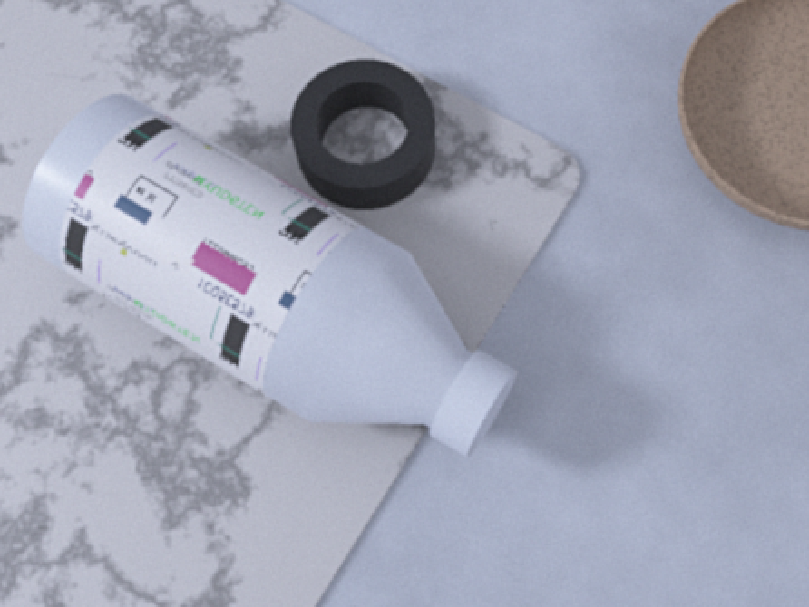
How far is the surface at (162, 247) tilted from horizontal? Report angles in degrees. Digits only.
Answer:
26
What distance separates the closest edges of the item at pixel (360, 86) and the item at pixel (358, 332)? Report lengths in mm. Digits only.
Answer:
14
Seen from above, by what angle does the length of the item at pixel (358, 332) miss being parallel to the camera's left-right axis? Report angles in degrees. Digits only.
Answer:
32
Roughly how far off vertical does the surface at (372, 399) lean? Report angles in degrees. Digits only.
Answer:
30
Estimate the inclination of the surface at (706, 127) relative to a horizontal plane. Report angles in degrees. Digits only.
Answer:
30
